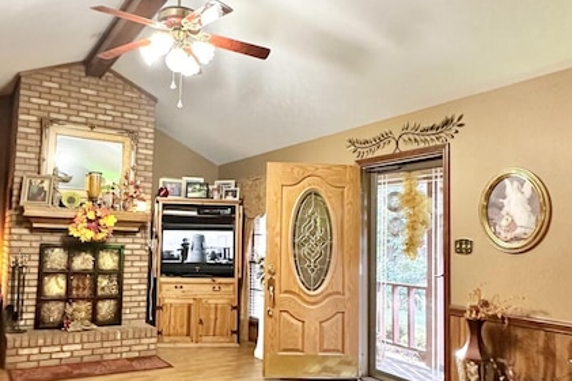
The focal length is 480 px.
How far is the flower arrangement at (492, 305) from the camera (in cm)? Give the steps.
Edges: (471, 292), (519, 313)
True size ≈ 37.8 cm
Size in the image = √((519 − 471)² + (313 − 292)²) = 52 px
Distance from the camera = focal length × true size ÷ size in the image = 480 × 37.8 ÷ 52 = 348.9 cm
